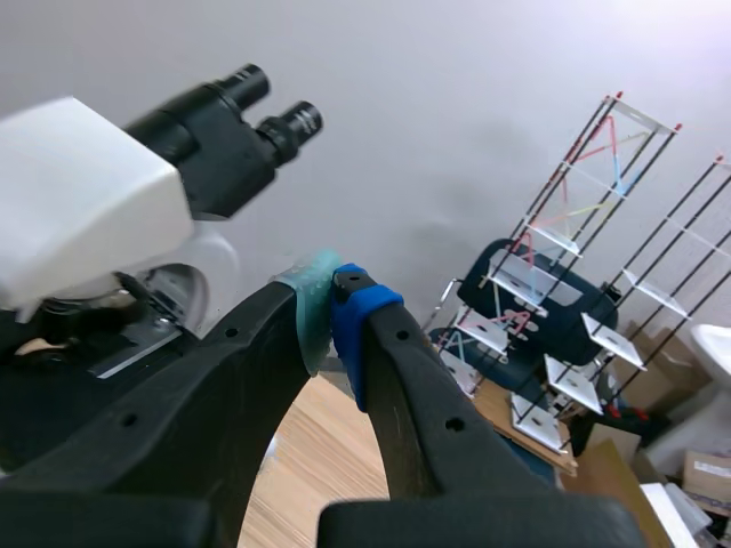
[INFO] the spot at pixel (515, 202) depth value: 1.41 m
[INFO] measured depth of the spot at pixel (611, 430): 1.75 m
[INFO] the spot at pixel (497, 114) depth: 1.24 m
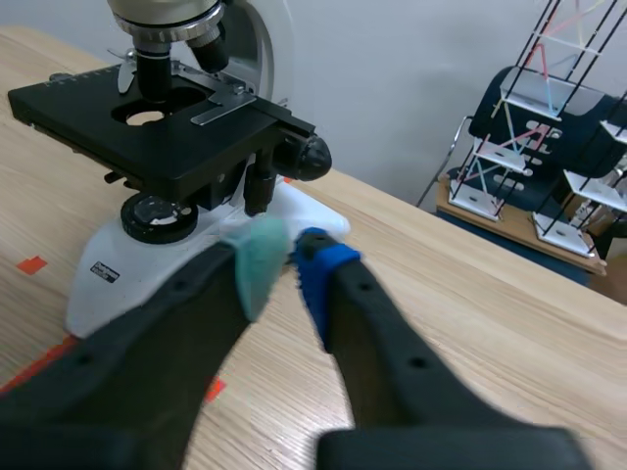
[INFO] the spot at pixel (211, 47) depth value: 0.26 m
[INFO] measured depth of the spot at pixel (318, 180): 0.59 m
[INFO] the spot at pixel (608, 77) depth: 1.23 m
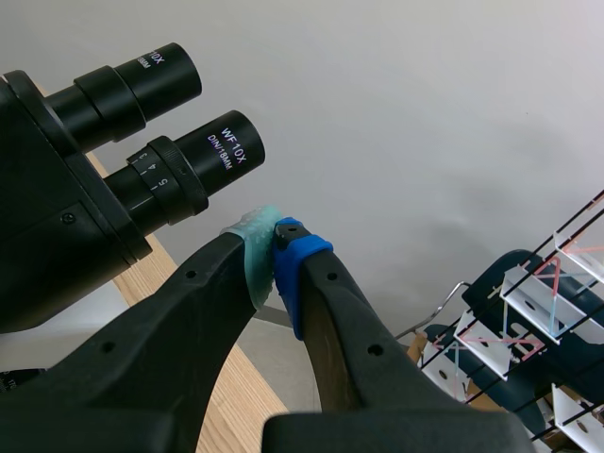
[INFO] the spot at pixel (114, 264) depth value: 0.14 m
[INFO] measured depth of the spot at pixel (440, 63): 0.90 m
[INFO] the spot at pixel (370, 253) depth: 1.29 m
